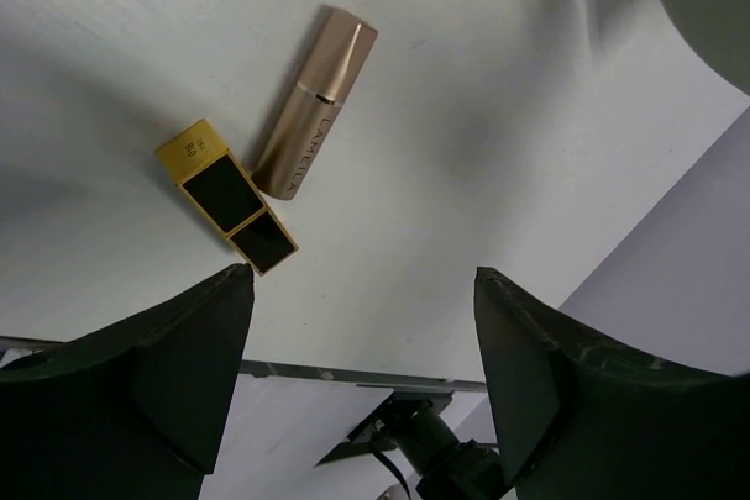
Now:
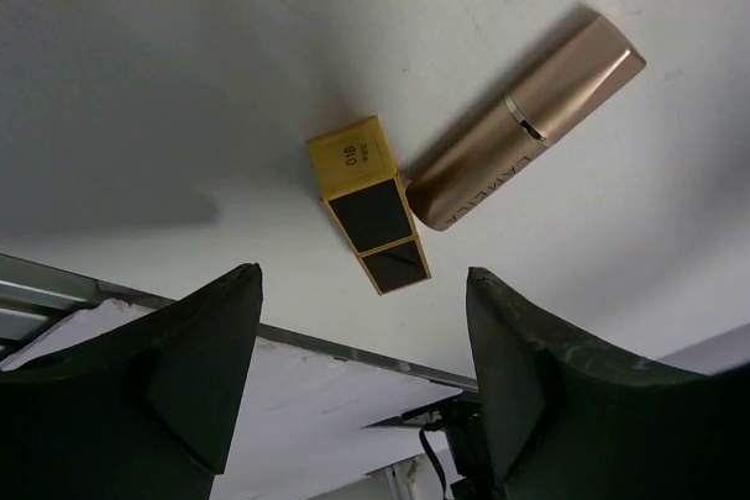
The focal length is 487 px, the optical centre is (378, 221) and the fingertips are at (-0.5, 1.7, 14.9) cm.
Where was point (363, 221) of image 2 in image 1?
[218, 200]
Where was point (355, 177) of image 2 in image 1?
[198, 162]
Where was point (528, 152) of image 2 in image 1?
[325, 114]
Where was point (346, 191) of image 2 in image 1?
[194, 173]
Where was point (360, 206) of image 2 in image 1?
[210, 186]
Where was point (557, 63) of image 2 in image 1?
[321, 46]
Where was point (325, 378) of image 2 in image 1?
[254, 402]
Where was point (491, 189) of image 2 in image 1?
[311, 152]
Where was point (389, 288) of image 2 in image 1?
[267, 267]
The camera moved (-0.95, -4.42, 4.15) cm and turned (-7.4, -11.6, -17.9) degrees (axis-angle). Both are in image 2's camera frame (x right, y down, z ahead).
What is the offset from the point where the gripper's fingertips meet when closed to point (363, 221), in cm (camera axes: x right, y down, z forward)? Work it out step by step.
Same point in image 1: (218, 200)
Lens distortion: small
With the camera's turn undone = (218, 200) rotated by (7.4, 11.6, 17.9) degrees = (342, 107)
Disparity in y = 107 − 221 = -114 px
Pixels from centre = 107 − 221 = -114 px
Depth = (focal length × move down − pixels from centre × move ahead) / disparity = (487 × (-4.42) − (-114) × 4.15) / (-114) = (-2152.54 − (-473.1)) / (-114) = -1679.44 / (-114) = 14.7 cm
Right of the camera = (x − centre x) × depth / focal length = (363 − 378) × 14.7 / 487 = -0.5 cm
Down from the camera = (y − centre y) × depth / focal length = (221 − 221) × 14.7 / 487 = 0.0 cm
Offset = (right, down, depth) − fingertips = (-0.5, 0.0, 14.7) − (-0.5, 1.7, 14.9) = (0.0, -1.7, -0.2) cm
Between the fingers? maybe
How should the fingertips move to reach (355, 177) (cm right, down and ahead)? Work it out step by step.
Same point in image 1: (198, 162)
Lens distortion: small
With the camera's turn undone = (198, 162) rotated by (7.4, 11.6, 17.9) degrees = (334, 65)
Disparity in y = 65 − 177 = -112 px
Pixels from centre = 65 − 221 = -156 px
Depth = (focal length × move down − pixels from centre × move ahead) / disparity = (487 × (-4.42) − (-156) × 4.15) / (-112) = (-2152.54 − (-647.4)) / (-112) = -1505.14 / (-112) = 13.4 cm
Right of the camera = (x − centre x) × depth / focal length = (355 − 378) × 13.4 / 487 = -0.6 cm
Down from the camera = (y − centre y) × depth / focal length = (177 − 221) × 13.4 / 487 = -1.2 cm
Offset = (right, down, depth) − fingertips = (-0.6, -1.2, 13.4) − (-0.5, 1.7, 14.9) = (-0.1, -2.9, -1.5) cm
Between the fingers? no
